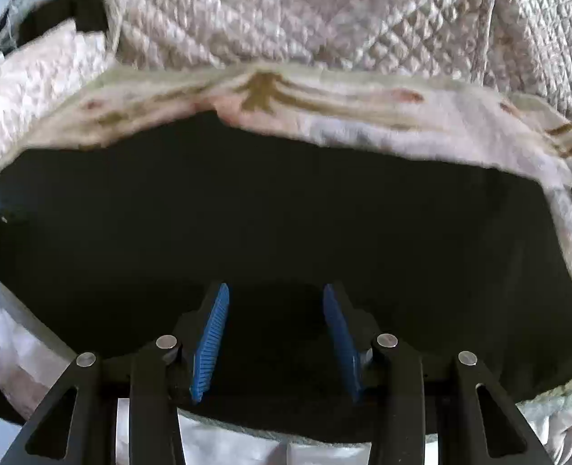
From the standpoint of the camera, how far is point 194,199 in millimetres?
181

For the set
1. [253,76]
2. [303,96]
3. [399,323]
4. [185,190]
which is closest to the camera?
[399,323]

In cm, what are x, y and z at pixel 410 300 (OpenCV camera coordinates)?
(6.3, 3.5, 12.8)

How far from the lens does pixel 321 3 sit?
0.361 meters

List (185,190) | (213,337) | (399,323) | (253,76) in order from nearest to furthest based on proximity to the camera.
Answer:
(213,337)
(399,323)
(185,190)
(253,76)

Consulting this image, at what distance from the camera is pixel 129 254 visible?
0.500 feet

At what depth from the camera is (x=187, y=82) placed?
397mm

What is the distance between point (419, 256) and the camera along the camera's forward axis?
14.2cm

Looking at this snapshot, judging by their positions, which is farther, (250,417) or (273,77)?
(273,77)

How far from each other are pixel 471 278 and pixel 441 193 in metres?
0.066

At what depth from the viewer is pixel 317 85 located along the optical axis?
13.81 inches

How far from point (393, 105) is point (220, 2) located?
388 mm

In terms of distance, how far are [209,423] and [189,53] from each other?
22.98 inches

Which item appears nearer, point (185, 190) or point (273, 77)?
point (185, 190)

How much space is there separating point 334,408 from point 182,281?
0.099 metres

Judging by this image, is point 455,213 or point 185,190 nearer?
point 455,213

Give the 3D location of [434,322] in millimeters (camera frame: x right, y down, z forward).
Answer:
(74, 45, 119)

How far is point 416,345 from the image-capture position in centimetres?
11.4

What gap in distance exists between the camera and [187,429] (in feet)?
0.346

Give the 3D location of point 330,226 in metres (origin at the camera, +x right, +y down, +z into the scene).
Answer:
(0.026, -0.003, 0.160)

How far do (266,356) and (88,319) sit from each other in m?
0.103

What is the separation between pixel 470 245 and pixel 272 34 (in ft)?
1.556

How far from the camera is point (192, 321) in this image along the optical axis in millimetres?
87
